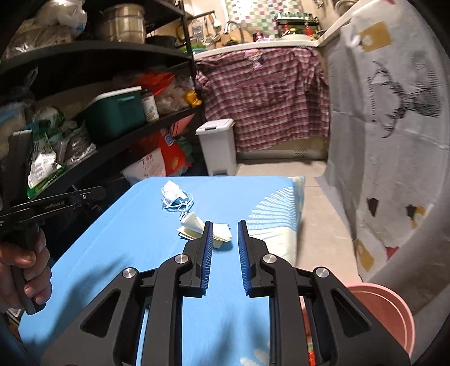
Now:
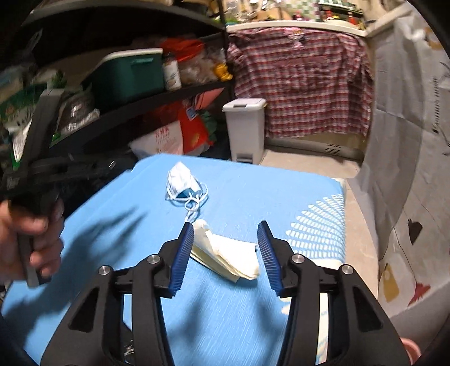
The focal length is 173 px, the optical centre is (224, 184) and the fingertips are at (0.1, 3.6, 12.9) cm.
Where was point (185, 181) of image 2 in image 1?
[176, 193]
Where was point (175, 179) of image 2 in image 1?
[168, 193]
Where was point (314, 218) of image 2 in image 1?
[269, 205]
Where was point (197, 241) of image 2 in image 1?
[188, 224]
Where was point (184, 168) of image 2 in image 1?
[174, 184]
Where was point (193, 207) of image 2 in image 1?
[184, 209]
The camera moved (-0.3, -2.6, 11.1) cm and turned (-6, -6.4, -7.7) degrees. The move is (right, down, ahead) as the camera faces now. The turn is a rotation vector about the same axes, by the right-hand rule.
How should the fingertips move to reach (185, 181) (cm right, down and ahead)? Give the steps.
Match in image 1: (176, 193)
Lens distortion: too large to triangulate
Depth by eye ≈ 26.5 cm
Right of the camera ≈ -6.1 cm
Down from the camera ≈ -0.6 cm
Offset = (right, down, depth) - fingertips = (-6.1, -0.6, 26.5) - (0.1, 3.6, 12.9) = (-6.2, -4.2, 13.6) cm
Is that point where the fingertips would close? no
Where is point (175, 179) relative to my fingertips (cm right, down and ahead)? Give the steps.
Match in image 1: (168, 193)
Lens distortion: too large to triangulate
Depth by eye ≈ 27.9 cm
Right of the camera ≈ -8.2 cm
Down from the camera ≈ -0.9 cm
Offset = (right, down, depth) - fingertips = (-8.2, -0.9, 27.9) - (0.1, 3.6, 12.9) = (-8.3, -4.5, 15.0) cm
Is that point where the fingertips would close? no
